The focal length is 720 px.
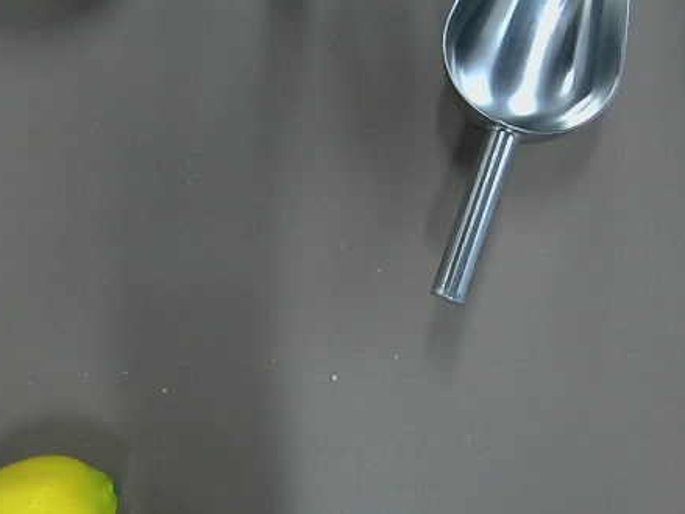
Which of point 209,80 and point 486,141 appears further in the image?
point 209,80

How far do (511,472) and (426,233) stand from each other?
0.475 feet

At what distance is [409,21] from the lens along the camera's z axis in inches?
16.57

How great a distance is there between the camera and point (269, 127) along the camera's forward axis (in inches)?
16.58

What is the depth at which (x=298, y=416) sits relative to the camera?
0.42 m

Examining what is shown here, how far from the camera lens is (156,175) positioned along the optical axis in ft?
1.38

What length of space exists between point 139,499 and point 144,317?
10.3 cm

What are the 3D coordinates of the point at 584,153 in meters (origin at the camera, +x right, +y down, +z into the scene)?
(0.142, -0.060, 0.419)

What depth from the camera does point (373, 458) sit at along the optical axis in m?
0.42

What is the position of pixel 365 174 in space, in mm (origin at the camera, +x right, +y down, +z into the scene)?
(14, -49, 420)

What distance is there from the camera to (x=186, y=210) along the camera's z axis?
0.42 m

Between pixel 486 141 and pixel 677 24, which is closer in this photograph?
pixel 486 141

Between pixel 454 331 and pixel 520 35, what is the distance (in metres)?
0.17

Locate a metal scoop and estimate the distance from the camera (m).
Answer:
(532, 19), 0.397 m

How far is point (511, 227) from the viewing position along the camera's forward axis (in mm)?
419

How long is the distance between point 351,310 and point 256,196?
0.09 meters

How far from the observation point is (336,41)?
16.58 inches
